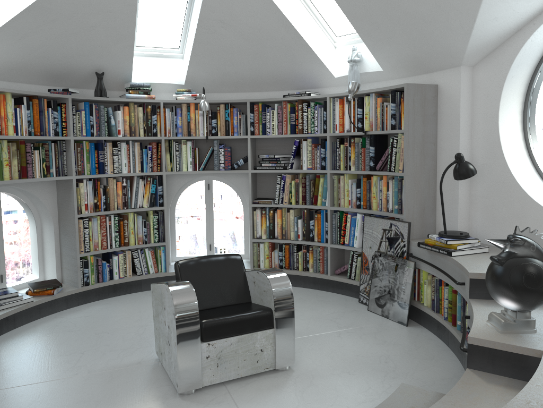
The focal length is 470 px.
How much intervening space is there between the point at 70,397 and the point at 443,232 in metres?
2.88

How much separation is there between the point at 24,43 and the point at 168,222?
7.82 feet

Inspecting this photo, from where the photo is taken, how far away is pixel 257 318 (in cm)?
310

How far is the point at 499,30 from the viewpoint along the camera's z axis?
11.4ft

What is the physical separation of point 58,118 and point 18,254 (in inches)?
837

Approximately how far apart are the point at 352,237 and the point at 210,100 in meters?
2.12

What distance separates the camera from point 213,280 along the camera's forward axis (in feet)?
11.3

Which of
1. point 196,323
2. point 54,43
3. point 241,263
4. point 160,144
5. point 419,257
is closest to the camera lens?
point 196,323

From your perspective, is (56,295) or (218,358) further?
(56,295)

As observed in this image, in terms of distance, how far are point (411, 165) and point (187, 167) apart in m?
2.42

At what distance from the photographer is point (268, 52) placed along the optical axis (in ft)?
15.9

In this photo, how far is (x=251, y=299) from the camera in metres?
3.49

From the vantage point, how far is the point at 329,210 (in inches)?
192

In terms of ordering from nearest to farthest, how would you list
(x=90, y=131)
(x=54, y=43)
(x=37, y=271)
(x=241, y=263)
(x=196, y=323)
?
(x=196, y=323)
(x=241, y=263)
(x=54, y=43)
(x=90, y=131)
(x=37, y=271)

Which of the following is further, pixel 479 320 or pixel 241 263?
pixel 241 263

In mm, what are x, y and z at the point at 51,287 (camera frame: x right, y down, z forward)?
(-2079, 921, 4435)

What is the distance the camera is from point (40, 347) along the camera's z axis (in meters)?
3.68

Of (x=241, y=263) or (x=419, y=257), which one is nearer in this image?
(x=241, y=263)

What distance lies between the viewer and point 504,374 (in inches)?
93.6

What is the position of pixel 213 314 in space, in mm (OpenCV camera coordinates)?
(-381, 826, 3116)

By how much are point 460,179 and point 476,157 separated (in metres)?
0.44

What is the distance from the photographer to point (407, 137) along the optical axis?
4078mm

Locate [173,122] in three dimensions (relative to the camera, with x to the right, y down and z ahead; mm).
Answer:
(-1068, -725, 5101)
